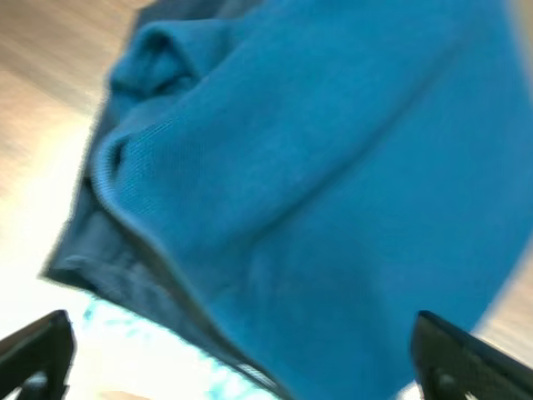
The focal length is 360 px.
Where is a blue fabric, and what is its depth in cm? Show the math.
Pixel: (322, 165)
Edges: (118, 61), (518, 258)
Apparent span = √((518 - 118)² + (258 - 61)²) = 446 px
True span ≈ 22.9 cm
Depth = focal length × true span / apparent span = 360 × 22.9 / 446 = 18.5 cm
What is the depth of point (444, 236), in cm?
18.2
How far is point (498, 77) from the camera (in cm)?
19.3
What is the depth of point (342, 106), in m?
0.17
